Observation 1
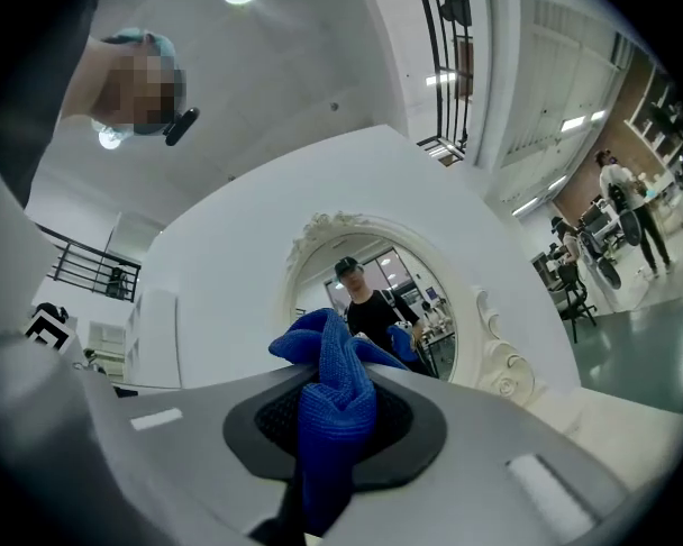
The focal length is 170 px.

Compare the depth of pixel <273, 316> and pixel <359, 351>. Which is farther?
pixel <273, 316>

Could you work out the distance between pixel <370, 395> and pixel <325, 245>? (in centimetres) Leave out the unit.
52.6

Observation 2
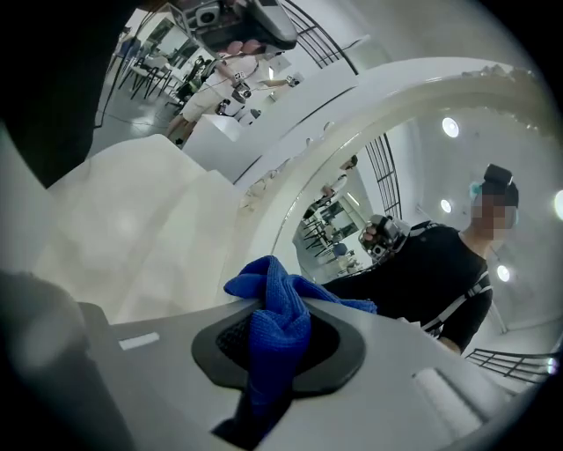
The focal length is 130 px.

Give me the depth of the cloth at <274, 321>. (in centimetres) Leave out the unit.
7.0

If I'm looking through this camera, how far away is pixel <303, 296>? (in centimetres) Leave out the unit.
9.9

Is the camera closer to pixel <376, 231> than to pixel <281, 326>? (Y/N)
N.

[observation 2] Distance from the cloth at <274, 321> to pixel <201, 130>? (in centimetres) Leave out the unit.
140.1

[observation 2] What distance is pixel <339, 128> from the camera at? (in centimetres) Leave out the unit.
21.2

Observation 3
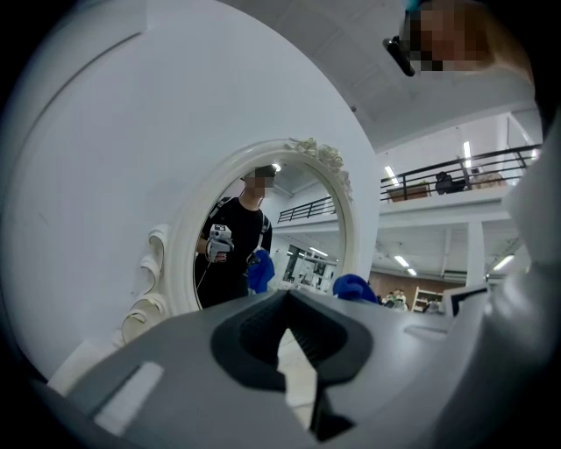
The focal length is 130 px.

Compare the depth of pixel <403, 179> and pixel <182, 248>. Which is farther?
pixel <403, 179>

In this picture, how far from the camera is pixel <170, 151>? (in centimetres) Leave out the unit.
20.3

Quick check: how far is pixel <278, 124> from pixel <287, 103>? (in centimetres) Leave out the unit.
13.2

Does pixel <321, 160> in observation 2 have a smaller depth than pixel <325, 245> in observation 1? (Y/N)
Y.

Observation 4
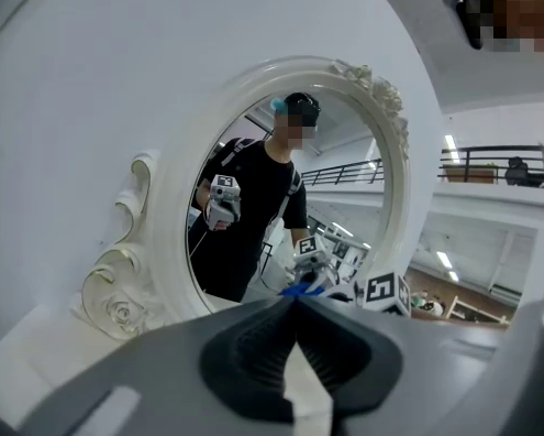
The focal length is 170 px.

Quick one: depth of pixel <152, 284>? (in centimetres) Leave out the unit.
21.7

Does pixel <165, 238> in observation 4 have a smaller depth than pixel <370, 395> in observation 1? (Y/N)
N.

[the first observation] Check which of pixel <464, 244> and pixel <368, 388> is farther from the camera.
pixel <464, 244>

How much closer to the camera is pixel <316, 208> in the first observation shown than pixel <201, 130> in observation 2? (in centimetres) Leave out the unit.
27.3

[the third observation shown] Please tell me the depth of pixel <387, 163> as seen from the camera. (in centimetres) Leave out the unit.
383.3

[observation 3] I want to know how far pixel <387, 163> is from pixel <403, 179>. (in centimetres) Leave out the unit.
237.1

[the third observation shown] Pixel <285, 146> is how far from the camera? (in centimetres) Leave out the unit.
32.0

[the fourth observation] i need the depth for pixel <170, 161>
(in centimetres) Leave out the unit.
19.9

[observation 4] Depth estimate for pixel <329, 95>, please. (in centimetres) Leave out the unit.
29.0

